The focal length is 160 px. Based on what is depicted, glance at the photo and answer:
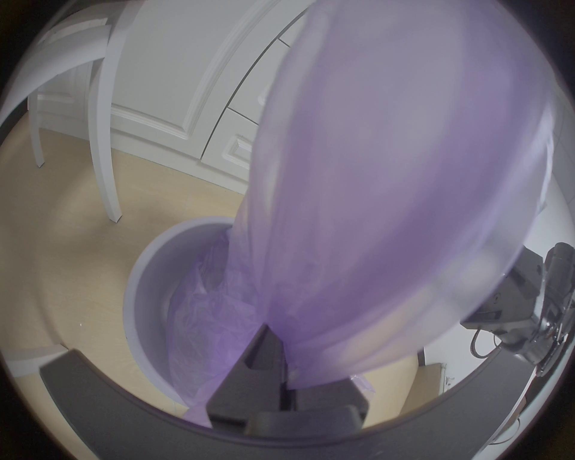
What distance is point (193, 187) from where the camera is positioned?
17.21 inches

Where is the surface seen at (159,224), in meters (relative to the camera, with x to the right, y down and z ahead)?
(-0.323, -0.015, 0.326)

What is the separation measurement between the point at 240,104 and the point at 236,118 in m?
0.037

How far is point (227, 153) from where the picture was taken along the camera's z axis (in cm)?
39.4

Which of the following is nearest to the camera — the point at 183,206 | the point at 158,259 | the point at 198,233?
the point at 158,259

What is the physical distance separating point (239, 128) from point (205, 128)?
0.283 feet

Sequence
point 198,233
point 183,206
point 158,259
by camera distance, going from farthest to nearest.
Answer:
point 183,206, point 198,233, point 158,259

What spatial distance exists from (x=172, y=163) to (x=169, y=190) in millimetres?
89

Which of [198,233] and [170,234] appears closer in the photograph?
[170,234]

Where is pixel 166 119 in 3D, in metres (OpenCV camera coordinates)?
(-0.293, -0.271, 0.267)

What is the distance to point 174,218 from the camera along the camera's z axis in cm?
35.8

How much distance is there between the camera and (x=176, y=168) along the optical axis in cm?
40.4

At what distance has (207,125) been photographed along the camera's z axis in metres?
0.311

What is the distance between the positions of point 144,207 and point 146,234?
78 millimetres

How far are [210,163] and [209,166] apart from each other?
0.064 ft

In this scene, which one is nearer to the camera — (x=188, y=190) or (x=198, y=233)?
(x=198, y=233)

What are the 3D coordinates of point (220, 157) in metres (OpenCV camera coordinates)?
(-0.192, -0.211, 0.400)

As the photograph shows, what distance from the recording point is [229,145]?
0.372m

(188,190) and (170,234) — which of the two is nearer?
(170,234)

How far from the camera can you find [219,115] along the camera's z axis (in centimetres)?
29.5

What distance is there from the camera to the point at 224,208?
0.486m

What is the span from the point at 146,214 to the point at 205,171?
21.9 cm

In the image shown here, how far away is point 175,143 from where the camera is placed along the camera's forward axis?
32.8 centimetres
